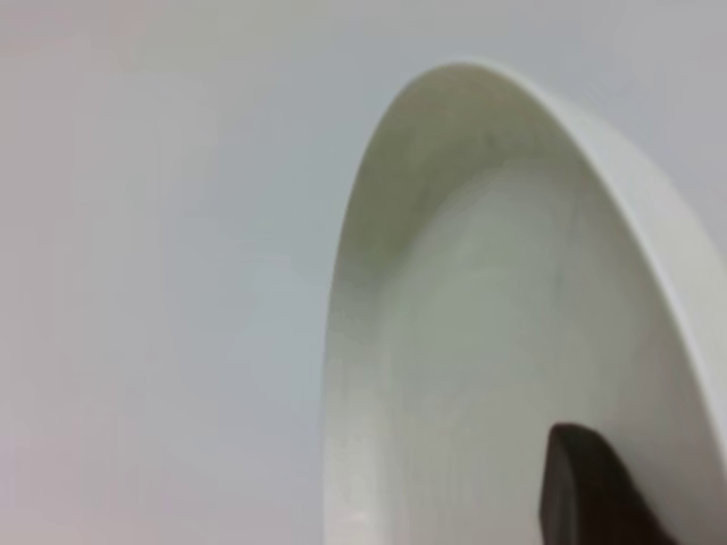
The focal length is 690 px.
(1) Let me check the distance from the spot at column 143, row 75 to the spot at column 39, row 527. (Unit: cm)
Solution: ~34.0 cm
(2) How far is the spot at column 711, row 126 to the spot at column 193, row 330? (Unit: cm)
Solution: ~38.3 cm
(3) how far away is the spot at column 64, row 265 from the spot at column 145, row 426
(Unit: cm)
Solution: ~13.9 cm
(4) Give me the range from the camera to the spot at column 145, row 426. (Unit: cm)
Solution: ~50.3 cm
(5) distance camera the spot at column 193, row 330
(Unit: cm)
Solution: ~50.1 cm
(6) What depth would a depth sensor at the camera report for the spot at column 711, row 126? (Unit: cm)
Solution: ~46.6 cm
(7) Report the depth value at the spot at column 716, row 103. (Unit: cm)
Solution: ~46.6 cm
